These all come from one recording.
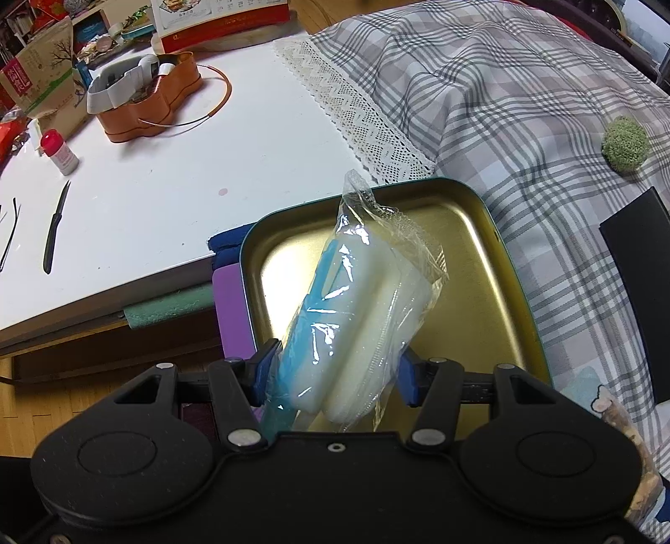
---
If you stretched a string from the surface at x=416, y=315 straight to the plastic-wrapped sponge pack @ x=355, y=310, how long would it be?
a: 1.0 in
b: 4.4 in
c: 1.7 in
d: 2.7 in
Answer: a
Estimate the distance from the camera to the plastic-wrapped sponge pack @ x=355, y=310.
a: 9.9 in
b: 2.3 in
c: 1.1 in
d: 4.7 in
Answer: d
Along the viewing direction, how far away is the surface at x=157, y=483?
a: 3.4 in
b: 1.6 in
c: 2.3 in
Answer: b
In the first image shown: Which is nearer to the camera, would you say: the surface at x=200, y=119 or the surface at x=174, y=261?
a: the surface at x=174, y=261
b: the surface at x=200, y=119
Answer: a
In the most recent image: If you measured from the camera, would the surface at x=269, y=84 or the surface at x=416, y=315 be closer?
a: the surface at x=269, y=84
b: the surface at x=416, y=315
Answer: b
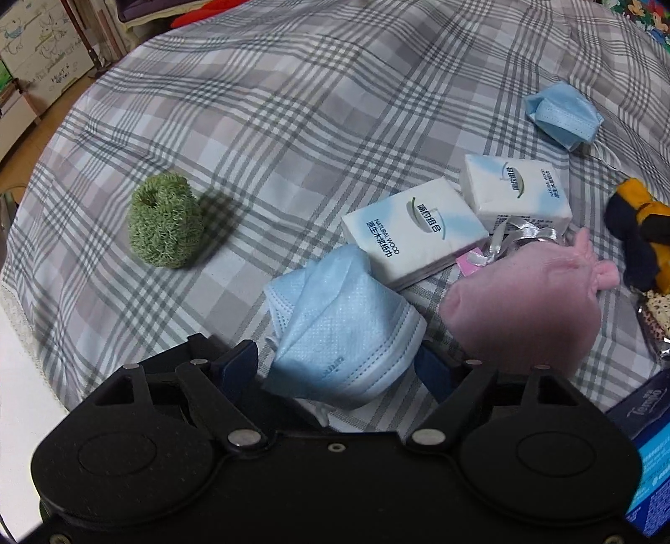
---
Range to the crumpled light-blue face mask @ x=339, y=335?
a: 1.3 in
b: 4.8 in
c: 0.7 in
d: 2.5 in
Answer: b
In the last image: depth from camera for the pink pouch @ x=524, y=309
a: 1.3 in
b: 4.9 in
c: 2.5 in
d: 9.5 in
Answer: b
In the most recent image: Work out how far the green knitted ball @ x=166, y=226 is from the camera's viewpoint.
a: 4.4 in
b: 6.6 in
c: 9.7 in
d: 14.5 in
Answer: b
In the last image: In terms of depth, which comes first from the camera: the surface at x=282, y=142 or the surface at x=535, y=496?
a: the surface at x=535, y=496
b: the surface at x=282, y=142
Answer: a
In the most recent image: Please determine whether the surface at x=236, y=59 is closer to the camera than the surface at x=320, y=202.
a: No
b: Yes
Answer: a
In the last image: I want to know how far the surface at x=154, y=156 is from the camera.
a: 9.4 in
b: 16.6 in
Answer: a
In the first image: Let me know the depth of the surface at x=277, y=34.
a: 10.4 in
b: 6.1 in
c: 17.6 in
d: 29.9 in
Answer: c
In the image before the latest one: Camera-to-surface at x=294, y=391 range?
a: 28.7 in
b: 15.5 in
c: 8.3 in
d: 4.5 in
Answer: d
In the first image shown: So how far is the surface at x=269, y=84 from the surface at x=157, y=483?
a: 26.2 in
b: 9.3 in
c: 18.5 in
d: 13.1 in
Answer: c
